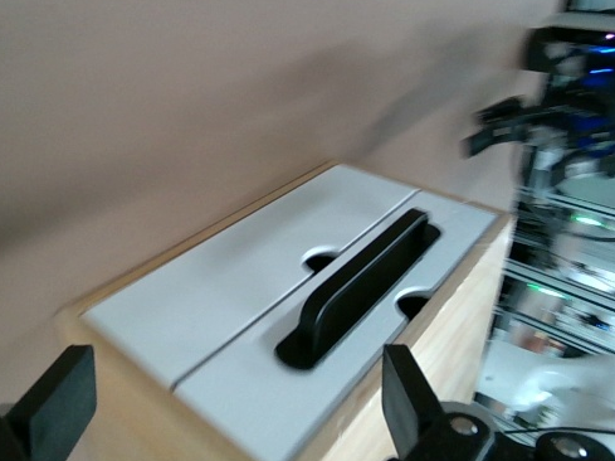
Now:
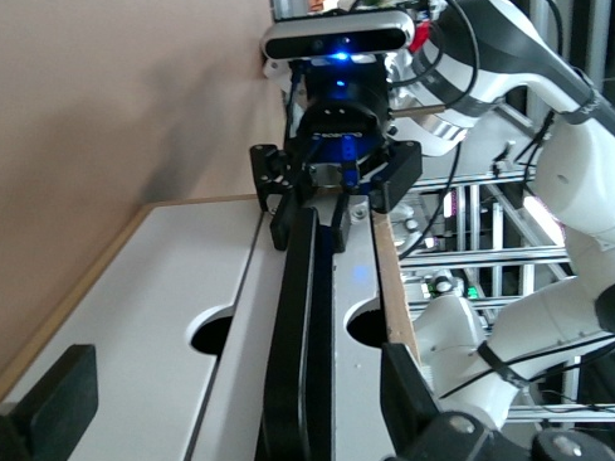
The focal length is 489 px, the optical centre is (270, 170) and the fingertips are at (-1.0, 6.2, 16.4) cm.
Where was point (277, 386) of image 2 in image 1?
[315, 297]
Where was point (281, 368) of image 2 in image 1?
[328, 289]
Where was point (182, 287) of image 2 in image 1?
[320, 226]
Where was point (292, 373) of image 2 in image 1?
[326, 294]
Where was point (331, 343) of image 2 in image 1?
[378, 299]
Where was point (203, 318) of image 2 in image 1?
[319, 250]
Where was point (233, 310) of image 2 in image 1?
[339, 254]
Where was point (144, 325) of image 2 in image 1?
[284, 239]
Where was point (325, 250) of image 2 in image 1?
[422, 242]
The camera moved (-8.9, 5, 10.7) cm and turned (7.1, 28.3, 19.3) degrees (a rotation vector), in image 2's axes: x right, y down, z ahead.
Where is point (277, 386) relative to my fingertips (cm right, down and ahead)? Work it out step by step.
Match in image 1: (315, 297)
Lens distortion: small
Corrected for the turn = (315, 297) rotated by (-7.1, -28.3, -19.3) degrees = (121, 393)
Disparity in x = 121 - 277 = -156 px
Pixels from centre = 121 - 270 = -149 px
Depth = (focal length · move right - pixels from centre · move ahead) / disparity = (489 · (-8.9) - (-149) · 10.7) / (-156) = (-4352.1 - (-1594.3)) / (-156) = -2757.8 / (-156) = 17.7 cm
Right of the camera = (x - centre x) · depth / focal length = (277 - 270) · 17.7 / 489 = 0.3 cm
Down from the camera = (y - centre y) · depth / focal length = (386 - 170) · 17.7 / 489 = 7.8 cm
Offset = (right, down, depth) - fingertips = (0.3, 7.8, 17.7) - (-1.0, 6.2, 16.4) = (1.3, 1.6, 1.3) cm
Between the fingers? maybe
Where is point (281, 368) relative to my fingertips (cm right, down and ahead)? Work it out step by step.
Match in image 1: (328, 289)
Lens distortion: small
Corrected for the turn = (328, 289) rotated by (-7.1, -28.3, -19.3) degrees = (132, 377)
Disparity in x = 132 - 281 = -149 px
Pixels from centre = 132 - 270 = -138 px
Depth = (focal length · move right - pixels from centre · move ahead) / disparity = (489 · (-8.9) - (-138) · 10.7) / (-149) = (-4352.1 - (-1476.6)) / (-149) = -2875.5 / (-149) = 19.3 cm
Right of the camera = (x - centre x) · depth / focal length = (281 - 270) · 19.3 / 489 = 0.4 cm
Down from the camera = (y - centre y) · depth / focal length = (368 - 170) · 19.3 / 489 = 7.8 cm
Offset = (right, down, depth) - fingertips = (0.4, 7.8, 19.3) - (-1.0, 6.2, 16.4) = (1.4, 1.6, 2.9) cm
Between the fingers? no
